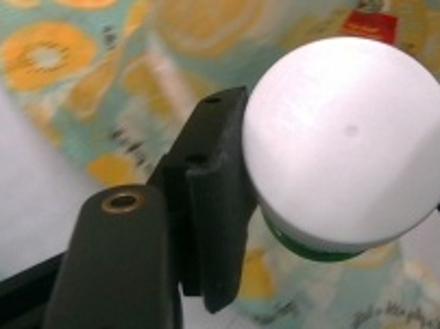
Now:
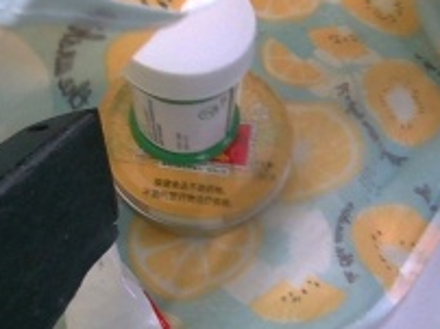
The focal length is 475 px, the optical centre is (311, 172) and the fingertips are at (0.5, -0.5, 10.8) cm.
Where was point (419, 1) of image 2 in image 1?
out of view
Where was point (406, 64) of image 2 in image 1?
out of view
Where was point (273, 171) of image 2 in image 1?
[413, 50]
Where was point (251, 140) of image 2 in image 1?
[398, 27]
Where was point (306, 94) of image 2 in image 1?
[436, 2]
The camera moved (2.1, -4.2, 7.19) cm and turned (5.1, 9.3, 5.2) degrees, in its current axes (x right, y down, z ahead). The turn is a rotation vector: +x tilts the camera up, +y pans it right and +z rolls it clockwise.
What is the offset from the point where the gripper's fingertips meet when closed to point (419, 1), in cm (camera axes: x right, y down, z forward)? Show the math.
Match in image 1: out of view, so can't triangulate
Estimated depth: about 22.1 cm
Right of the camera = (x - centre x) * depth / focal length = (419 - 311) * 22.1 / 475 = 5.0 cm
Down from the camera = (y - centre y) * depth / focal length = (1 - 172) * 22.1 / 475 = -8.0 cm
From the fingertips = (right, down, depth) - fingertips = (5.0, -8.0, 22.1) - (0.5, -0.5, 10.8) = (4.5, -7.5, 11.3) cm
If I closed now, would that point be between the fingertips? no
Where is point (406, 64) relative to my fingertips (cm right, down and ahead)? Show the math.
Match in image 1: out of view, so can't triangulate
Estimated depth: about 24.0 cm
Right of the camera = (x - centre x) * depth / focal length = (406 - 311) * 24.0 / 475 = 4.8 cm
Down from the camera = (y - centre y) * depth / focal length = (64 - 172) * 24.0 / 475 = -5.5 cm
From the fingertips = (right, down, depth) - fingertips = (4.8, -5.5, 24.0) - (0.5, -0.5, 10.8) = (4.3, -5.0, 13.2) cm
If I closed now, would that point be between the fingertips? no
